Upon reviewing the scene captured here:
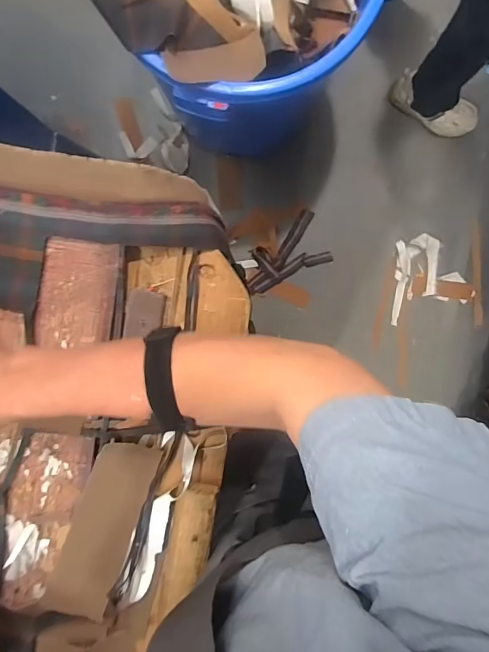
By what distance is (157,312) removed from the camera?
452 mm

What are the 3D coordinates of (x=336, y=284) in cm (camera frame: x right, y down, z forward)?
(31.4, -14.1, 143.7)

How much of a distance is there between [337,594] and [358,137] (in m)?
1.365

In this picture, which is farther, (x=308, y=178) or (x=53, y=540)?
(x=308, y=178)

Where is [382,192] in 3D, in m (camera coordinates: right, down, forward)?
(0.449, -0.436, 1.370)

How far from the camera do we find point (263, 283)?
1.436m

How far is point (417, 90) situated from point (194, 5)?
2.679ft

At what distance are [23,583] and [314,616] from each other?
372 mm

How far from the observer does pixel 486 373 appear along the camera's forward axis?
1429 millimetres

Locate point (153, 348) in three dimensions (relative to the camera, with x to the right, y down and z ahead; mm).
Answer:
(-69, 17, 320)

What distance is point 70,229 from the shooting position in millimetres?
426

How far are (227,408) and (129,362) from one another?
8.4cm

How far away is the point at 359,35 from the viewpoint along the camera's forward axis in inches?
30.85

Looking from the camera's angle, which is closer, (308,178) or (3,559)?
(3,559)

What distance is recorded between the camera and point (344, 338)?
145.5 cm

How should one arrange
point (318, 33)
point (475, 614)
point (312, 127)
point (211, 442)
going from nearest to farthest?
point (475, 614) < point (211, 442) < point (318, 33) < point (312, 127)

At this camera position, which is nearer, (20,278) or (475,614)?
(475,614)

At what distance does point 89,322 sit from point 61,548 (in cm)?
24.4

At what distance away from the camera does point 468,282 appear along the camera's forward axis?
4.648 ft

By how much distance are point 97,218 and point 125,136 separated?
111.8 cm

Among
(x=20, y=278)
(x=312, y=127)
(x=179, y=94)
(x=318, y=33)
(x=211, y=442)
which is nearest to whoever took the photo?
(x=20, y=278)

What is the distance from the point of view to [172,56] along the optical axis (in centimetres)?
75.6

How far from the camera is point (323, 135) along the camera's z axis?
4.328 ft
